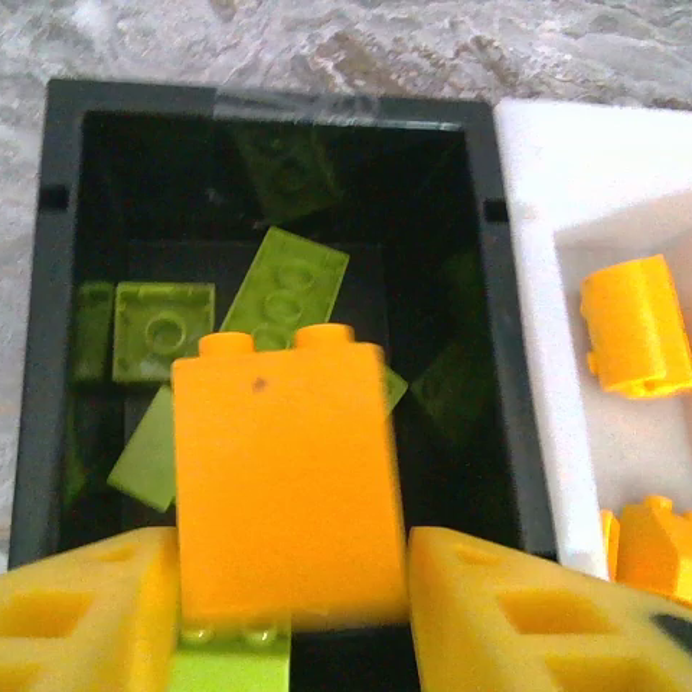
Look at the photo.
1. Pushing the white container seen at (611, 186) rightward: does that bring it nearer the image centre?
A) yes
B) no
B
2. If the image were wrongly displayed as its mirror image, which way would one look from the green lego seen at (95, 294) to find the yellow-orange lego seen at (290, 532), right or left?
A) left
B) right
A
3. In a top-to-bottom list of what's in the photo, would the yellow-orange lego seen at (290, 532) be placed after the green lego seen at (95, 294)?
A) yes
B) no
A
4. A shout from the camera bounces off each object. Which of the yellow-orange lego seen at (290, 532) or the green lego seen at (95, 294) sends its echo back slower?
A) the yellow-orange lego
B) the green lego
B
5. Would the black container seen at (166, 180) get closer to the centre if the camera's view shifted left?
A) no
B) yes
B
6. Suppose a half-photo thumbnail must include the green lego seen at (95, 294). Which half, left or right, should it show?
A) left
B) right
A
